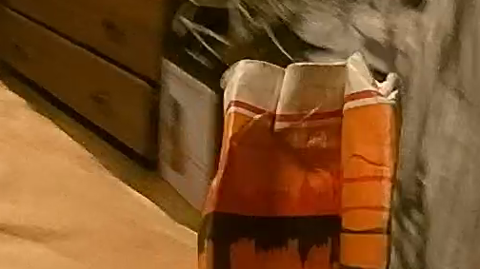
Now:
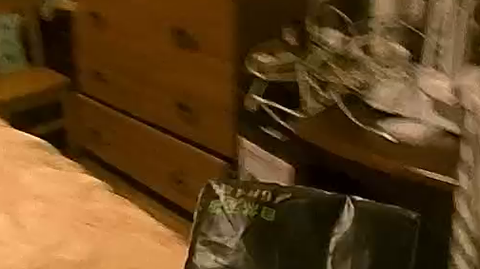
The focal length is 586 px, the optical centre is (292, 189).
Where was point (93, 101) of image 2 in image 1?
[20, 15]
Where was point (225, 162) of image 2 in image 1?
[147, 84]
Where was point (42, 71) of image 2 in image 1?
out of view
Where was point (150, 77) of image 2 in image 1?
out of view
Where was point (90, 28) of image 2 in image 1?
out of view
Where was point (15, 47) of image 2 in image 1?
out of view
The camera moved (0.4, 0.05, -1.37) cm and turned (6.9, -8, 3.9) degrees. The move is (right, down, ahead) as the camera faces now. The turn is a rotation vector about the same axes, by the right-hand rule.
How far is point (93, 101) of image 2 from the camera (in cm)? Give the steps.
Same point in image 1: (20, 15)
Lens distortion: too large to triangulate
Estimated depth ≈ 177.5 cm
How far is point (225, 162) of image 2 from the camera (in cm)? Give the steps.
Same point in image 1: (147, 84)
Lens distortion: small
Corrected for the turn = (147, 84) rotated by (-6.9, 8, -3.9) degrees = (229, 164)
Disparity in x = 229 - 225 = 4 px, too small to triangulate
Estimated depth ≈ 138.9 cm
